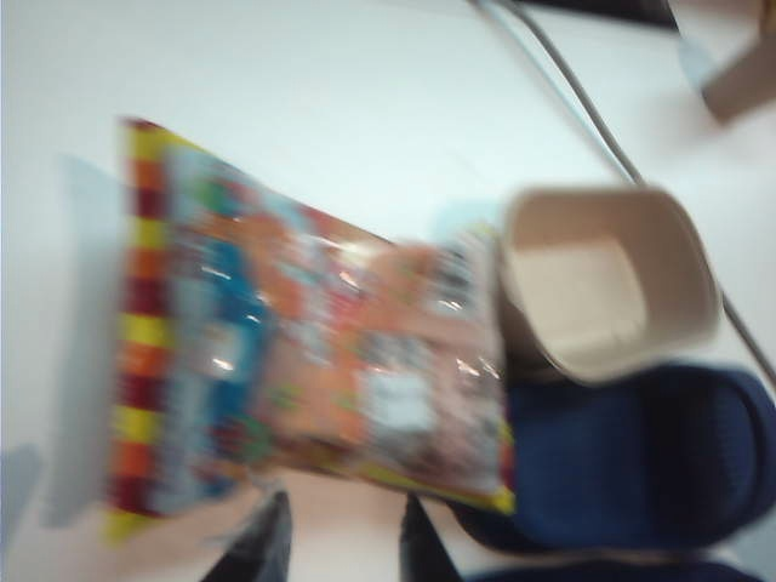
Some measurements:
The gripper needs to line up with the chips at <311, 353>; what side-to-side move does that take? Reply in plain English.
In the left-right direction, the chips at <311, 353> are displaced from the claw by 2.2 cm left.
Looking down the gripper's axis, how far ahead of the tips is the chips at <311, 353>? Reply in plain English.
Ignoring sideways offset, the chips at <311, 353> are ahead of the fingertips along the tool axis by 9.4 cm.
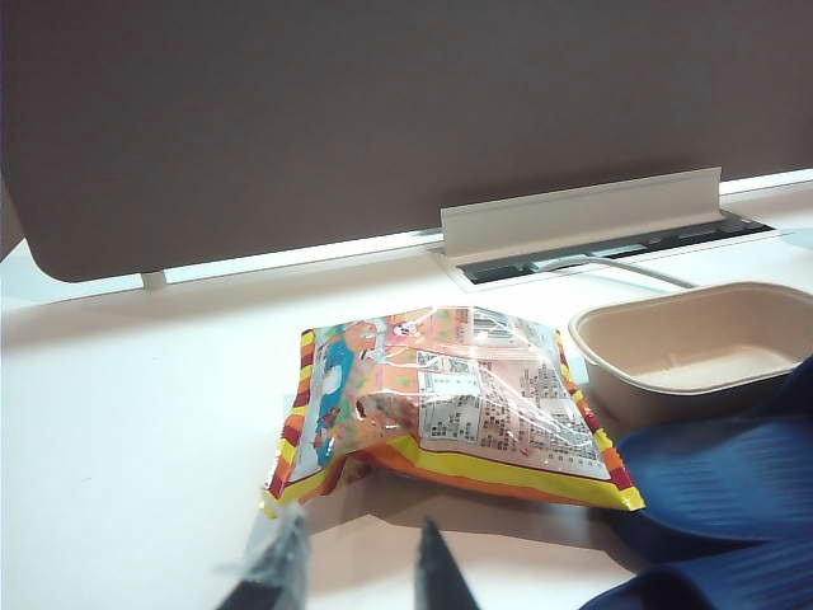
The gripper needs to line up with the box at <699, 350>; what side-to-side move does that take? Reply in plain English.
In the left-right direction, the box at <699, 350> is displaced from the claw by 21.6 cm right.
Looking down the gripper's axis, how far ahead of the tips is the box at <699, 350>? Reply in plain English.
Ignoring sideways offset, the box at <699, 350> is ahead of the fingertips along the tool axis by 29.9 cm.
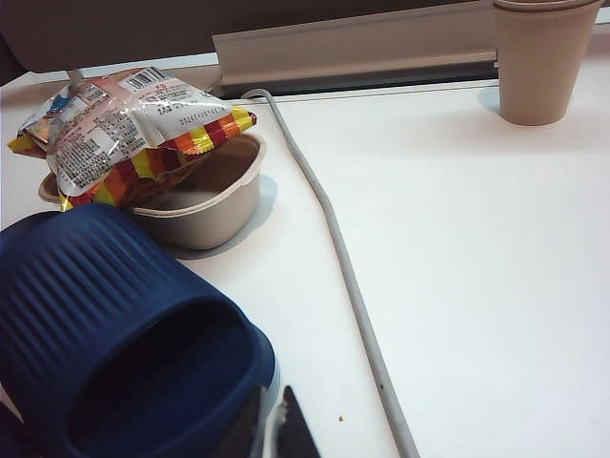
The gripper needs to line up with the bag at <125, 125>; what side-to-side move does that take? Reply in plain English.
In the left-right direction, the bag at <125, 125> is displaced from the claw by 11.3 cm left.
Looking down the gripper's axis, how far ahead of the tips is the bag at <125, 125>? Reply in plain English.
Ignoring sideways offset, the bag at <125, 125> is ahead of the fingertips along the tool axis by 20.5 cm.
